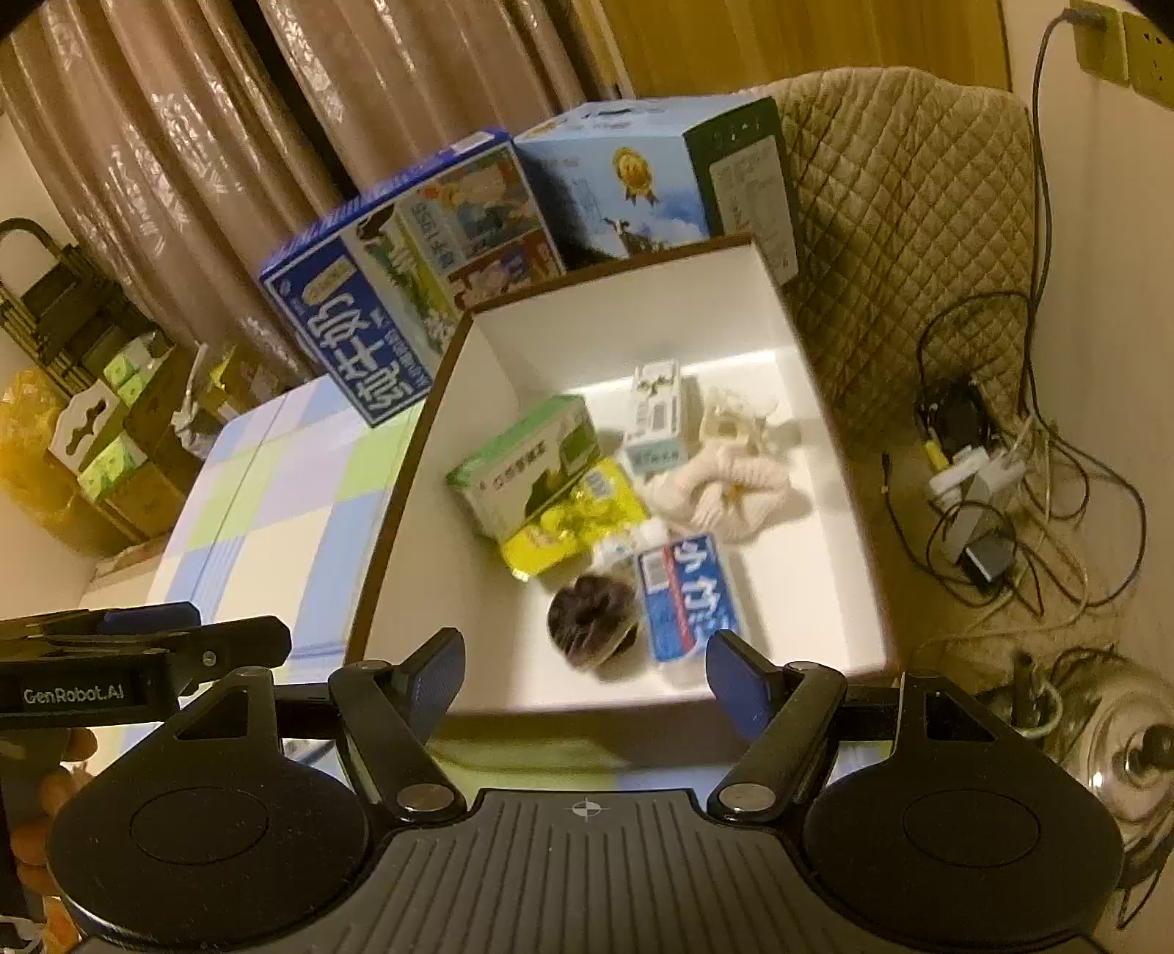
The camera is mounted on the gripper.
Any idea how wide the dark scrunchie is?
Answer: Just about 60 mm.
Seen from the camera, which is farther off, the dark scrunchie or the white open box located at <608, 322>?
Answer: The white open box, it's more distant.
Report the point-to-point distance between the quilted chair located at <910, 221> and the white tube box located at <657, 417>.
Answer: ~459 mm
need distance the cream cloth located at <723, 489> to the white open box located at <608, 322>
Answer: Just about 196 mm.
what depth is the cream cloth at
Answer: Depth: 332 mm.
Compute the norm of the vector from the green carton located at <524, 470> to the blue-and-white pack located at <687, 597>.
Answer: I get 147 mm.
